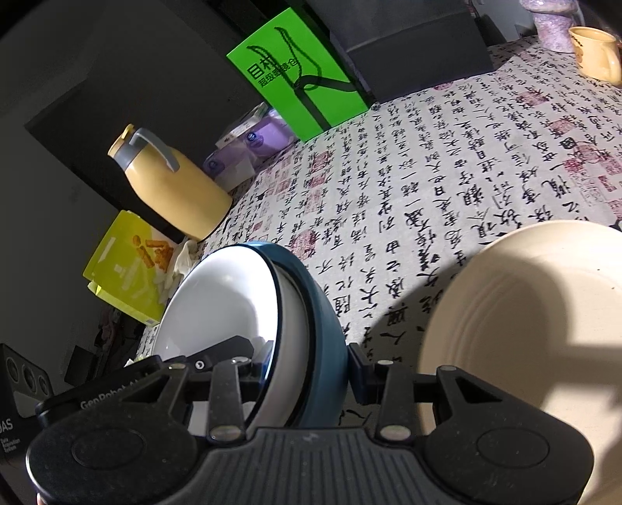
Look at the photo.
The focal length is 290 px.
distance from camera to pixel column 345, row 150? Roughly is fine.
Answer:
I'd say 19 inches.
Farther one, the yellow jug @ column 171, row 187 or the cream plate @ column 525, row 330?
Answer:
The yellow jug is the more distant one.
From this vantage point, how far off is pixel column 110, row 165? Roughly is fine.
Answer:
Its depth is about 93 inches.
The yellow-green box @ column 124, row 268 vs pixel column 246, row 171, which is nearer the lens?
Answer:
The yellow-green box @ column 124, row 268, I think.
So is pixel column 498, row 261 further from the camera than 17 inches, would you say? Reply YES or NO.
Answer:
NO.
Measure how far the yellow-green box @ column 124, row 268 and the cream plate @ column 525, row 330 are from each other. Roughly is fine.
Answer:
roughly 26 inches
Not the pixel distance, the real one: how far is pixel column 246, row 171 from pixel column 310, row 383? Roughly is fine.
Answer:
approx 26 inches
